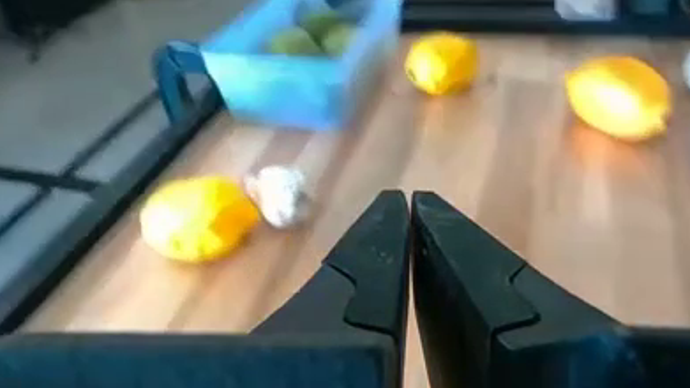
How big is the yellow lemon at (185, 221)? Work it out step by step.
True span ≈ 7.2 cm
Endpoints: (141, 228), (258, 211)
Span in pixels = √((258 - 141)² + (228 - 211)²) = 118 px
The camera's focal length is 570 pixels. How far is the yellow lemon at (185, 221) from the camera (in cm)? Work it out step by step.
Depth = focal length × true span / span in pixels = 570 × 7.2 / 118 = 34.8 cm
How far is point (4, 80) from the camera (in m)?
2.815
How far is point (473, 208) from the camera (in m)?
0.371
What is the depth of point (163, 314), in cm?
32.9
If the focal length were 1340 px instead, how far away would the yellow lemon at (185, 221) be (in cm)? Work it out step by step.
Depth = focal length × true span / span in pixels = 1340 × 7.2 / 118 = 81.8 cm
